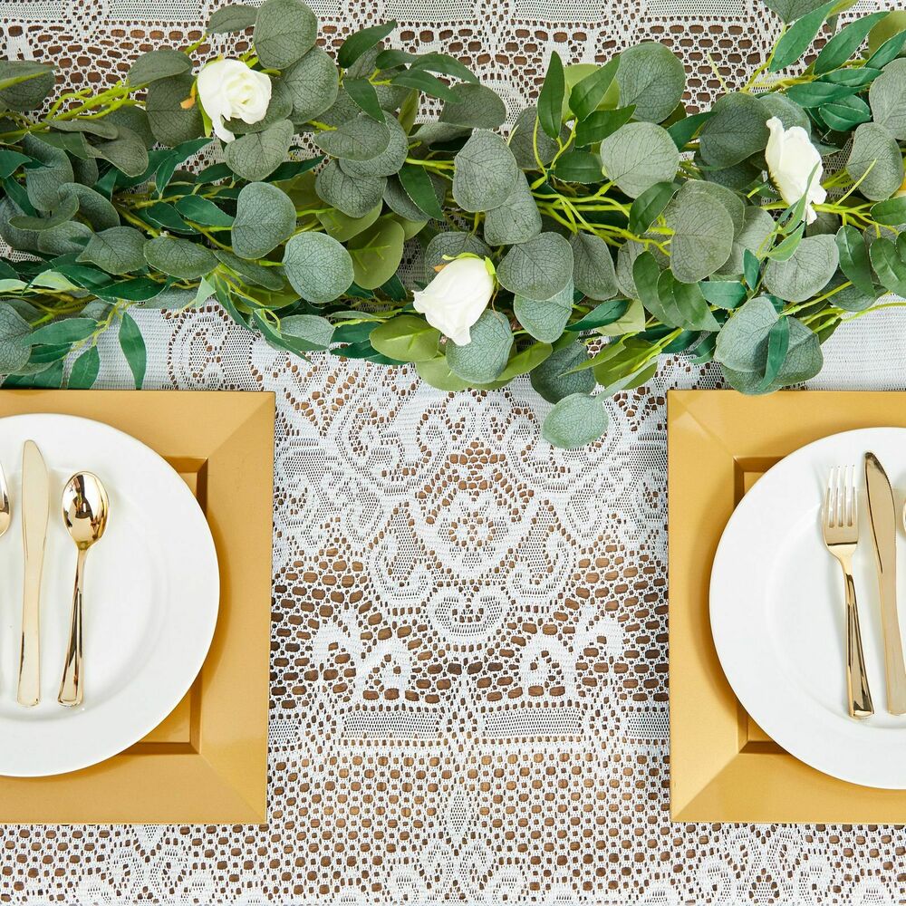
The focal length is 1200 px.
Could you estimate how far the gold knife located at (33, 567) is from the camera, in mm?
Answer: 869 millimetres or so.
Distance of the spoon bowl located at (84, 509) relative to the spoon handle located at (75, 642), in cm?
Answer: Roughly 9.6 centimetres in a straight line.
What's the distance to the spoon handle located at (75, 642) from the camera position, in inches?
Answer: 34.0 inches, roughly.
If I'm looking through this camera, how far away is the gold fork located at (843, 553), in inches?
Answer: 34.9 inches or so.
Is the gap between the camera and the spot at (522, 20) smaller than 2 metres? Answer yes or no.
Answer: yes
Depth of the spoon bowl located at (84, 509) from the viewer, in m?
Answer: 0.872 metres, roughly.
